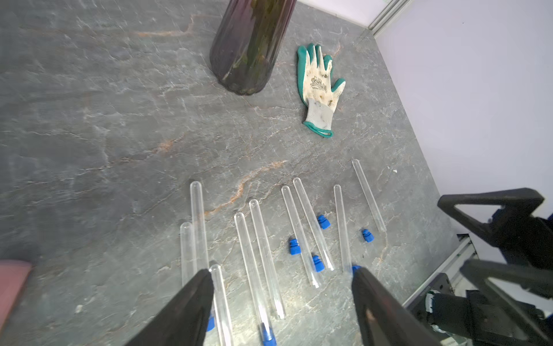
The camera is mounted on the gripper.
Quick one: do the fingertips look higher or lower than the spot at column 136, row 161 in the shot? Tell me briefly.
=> In the shot, the fingertips appear lower than the spot at column 136, row 161.
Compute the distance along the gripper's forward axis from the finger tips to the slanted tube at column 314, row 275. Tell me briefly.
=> 13.7 centimeters or so.
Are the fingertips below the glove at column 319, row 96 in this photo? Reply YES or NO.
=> YES.
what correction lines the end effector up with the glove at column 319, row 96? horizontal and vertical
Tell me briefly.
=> Correction is 8.7 centimeters to the right and 3.3 centimeters up.
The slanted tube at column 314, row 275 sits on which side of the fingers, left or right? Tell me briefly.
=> Right, I think.
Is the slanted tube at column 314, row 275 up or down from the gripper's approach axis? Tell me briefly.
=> Move the gripper down.
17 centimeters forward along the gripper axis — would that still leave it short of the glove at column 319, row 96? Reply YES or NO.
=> YES
